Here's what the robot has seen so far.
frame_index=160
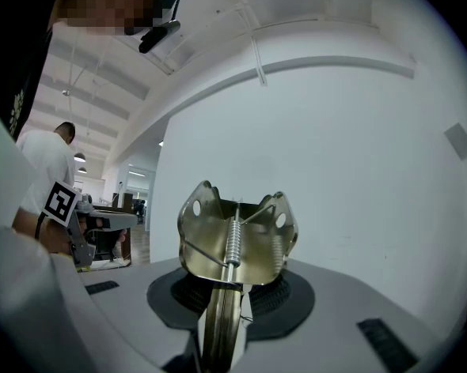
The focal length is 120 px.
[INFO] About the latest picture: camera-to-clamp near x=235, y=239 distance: 4.0 in.
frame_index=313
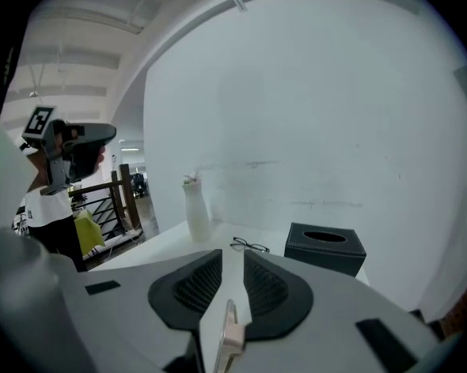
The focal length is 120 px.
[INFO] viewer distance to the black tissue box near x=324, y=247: 8.3 in.
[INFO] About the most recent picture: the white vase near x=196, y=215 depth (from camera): 16.7 in.
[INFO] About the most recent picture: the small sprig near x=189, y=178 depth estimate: 16.3 in.
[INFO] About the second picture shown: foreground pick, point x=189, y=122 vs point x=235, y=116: Point x=235, y=116.
